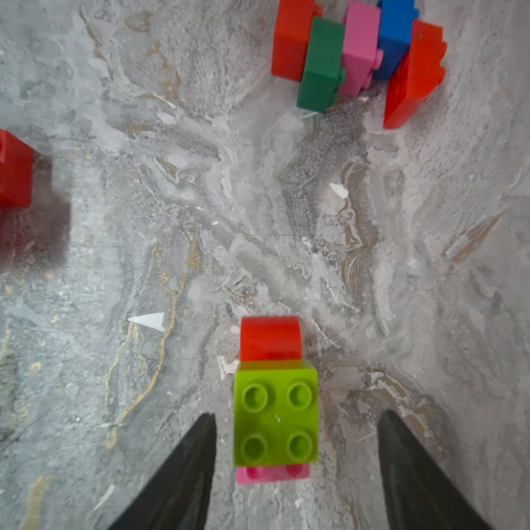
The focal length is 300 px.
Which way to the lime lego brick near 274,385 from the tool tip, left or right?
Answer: left
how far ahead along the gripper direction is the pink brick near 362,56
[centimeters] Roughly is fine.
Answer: 13
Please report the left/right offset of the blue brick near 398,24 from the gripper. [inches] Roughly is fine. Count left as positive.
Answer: -2
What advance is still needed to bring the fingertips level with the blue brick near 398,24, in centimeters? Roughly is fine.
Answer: 14
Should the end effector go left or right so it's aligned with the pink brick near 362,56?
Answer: right
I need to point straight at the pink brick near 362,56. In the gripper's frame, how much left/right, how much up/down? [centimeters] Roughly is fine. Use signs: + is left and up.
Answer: [-3, 11]
